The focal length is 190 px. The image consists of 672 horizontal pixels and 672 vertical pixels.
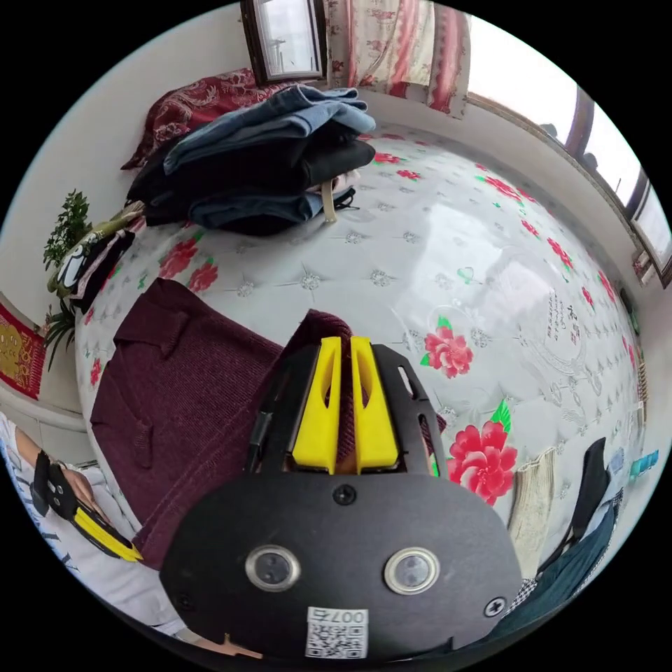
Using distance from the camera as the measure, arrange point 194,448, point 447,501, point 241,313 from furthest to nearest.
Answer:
point 241,313, point 194,448, point 447,501

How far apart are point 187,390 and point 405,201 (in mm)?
635

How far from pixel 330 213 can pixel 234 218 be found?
0.21 metres

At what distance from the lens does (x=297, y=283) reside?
0.33 metres

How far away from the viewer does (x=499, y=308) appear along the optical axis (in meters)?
0.30

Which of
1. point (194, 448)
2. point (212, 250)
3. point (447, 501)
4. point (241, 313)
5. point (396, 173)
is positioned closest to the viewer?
point (447, 501)

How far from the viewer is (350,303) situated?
31.0 centimetres

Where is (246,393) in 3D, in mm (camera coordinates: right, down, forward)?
(-127, 70, 251)

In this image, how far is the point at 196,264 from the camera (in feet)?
1.23

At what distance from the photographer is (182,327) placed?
0.29m

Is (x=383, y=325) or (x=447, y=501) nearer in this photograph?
(x=447, y=501)

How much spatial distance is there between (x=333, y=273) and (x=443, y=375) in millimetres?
247

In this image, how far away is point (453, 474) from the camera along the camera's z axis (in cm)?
20.9

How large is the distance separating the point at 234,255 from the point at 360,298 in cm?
29.4

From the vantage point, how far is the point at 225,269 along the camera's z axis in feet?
1.18

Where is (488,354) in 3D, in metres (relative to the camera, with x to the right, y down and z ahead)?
(0.250, 0.019, 0.269)

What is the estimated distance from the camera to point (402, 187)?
45.3 centimetres

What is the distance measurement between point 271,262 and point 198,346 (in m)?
0.20

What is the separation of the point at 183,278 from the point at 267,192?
0.28 metres

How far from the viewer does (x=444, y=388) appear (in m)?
0.26

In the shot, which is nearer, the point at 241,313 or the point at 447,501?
the point at 447,501

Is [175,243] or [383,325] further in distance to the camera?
[175,243]

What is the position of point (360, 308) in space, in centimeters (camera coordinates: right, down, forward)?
(3.7, -5.4, 30.6)
